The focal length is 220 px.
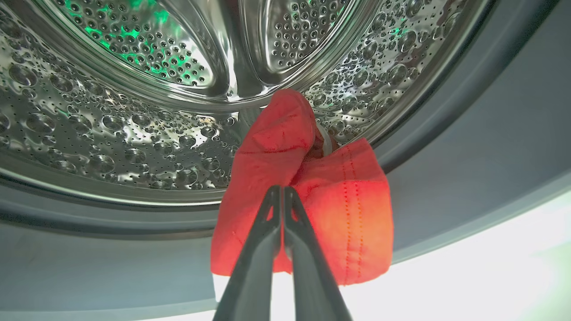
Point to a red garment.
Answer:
(353, 210)

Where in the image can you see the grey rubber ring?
(468,156)

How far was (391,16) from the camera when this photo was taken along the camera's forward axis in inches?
11.60

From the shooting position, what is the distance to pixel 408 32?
0.931 feet

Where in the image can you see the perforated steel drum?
(134,125)
